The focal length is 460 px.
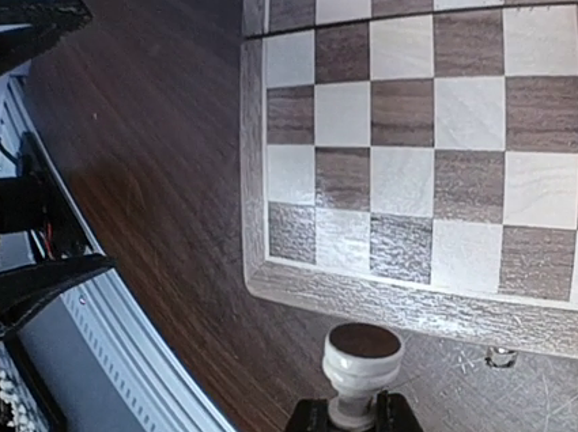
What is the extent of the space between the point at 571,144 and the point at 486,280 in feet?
0.217

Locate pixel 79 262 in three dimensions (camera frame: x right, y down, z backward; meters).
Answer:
(-0.067, 0.016, -0.138)

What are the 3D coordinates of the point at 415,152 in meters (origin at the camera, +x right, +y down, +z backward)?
(0.054, -0.027, -0.190)

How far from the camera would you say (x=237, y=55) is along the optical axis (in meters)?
0.280

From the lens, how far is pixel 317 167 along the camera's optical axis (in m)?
0.223

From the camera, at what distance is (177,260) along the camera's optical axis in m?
0.345

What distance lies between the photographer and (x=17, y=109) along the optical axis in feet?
1.805

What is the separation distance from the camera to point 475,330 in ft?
0.607

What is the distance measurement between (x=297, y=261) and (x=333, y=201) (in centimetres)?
4.0

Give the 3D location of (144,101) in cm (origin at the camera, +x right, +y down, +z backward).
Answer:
(-11.6, -8.9, -34.8)

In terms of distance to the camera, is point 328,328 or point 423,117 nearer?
point 423,117

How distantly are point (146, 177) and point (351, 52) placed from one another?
21.7 cm

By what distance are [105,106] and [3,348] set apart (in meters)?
0.506

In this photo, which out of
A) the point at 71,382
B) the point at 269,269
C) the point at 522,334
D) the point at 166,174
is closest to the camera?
the point at 522,334

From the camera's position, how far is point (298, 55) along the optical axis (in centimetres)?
22.0

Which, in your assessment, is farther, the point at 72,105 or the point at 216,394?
the point at 72,105

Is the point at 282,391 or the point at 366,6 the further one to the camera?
the point at 282,391

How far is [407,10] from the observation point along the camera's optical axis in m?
0.181

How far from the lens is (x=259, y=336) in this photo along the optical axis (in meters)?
0.302

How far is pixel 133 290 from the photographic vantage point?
394 millimetres

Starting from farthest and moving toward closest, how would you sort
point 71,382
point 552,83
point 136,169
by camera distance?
point 71,382 → point 136,169 → point 552,83

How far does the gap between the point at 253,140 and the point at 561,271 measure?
16.5cm
